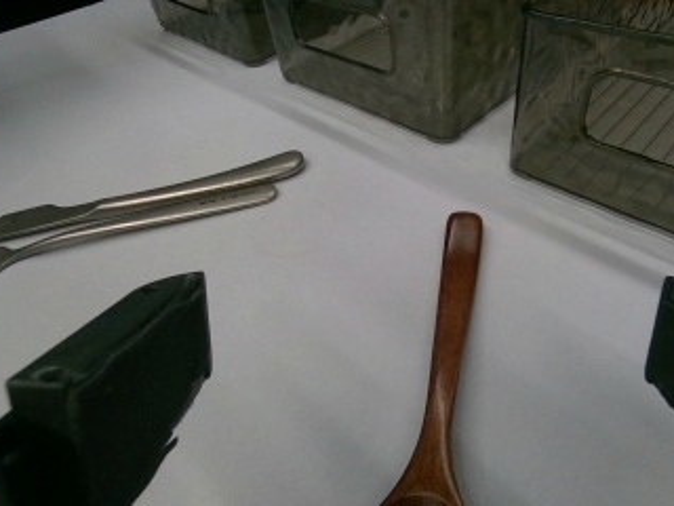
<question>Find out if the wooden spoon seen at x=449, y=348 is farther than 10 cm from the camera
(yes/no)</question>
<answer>yes</answer>
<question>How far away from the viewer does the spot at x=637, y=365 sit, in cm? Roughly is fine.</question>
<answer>approximately 14 cm</answer>
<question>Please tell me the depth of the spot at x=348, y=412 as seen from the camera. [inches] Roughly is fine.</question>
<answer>approximately 6 in</answer>
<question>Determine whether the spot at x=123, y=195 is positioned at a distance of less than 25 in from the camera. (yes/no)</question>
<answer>yes</answer>
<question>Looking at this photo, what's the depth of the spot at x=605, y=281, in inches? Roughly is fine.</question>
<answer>approximately 7 in</answer>
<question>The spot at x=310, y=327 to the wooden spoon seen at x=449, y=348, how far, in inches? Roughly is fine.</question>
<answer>approximately 2 in</answer>
